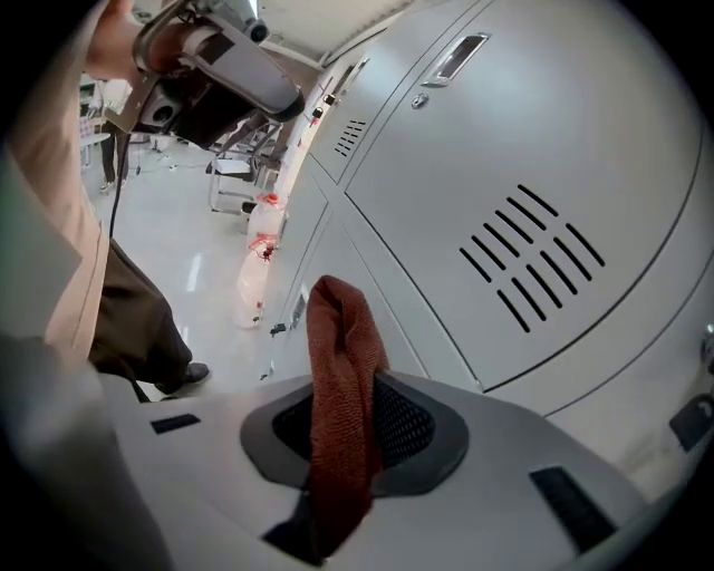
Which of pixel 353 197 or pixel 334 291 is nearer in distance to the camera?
pixel 334 291

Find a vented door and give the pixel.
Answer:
(536, 191)

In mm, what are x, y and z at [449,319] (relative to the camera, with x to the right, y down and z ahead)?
(62, 23, 106)

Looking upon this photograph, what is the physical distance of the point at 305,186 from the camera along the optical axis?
35.3 cm

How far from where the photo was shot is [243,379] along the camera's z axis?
724 mm

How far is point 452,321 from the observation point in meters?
0.10

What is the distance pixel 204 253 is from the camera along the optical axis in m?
1.07

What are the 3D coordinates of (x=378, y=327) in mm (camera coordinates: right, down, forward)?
(20, 39, 157)

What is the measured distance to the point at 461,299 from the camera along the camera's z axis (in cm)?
10.0

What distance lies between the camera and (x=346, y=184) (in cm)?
21.4

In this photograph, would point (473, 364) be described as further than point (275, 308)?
No

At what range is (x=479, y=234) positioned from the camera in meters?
0.09

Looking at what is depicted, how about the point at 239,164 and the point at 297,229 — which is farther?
the point at 239,164

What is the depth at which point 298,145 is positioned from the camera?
4.041ft

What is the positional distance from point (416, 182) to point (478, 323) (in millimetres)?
121

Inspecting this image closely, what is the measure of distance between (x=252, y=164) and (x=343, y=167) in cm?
185.0

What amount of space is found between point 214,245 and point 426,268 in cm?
167.2

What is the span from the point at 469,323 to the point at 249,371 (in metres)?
1.03
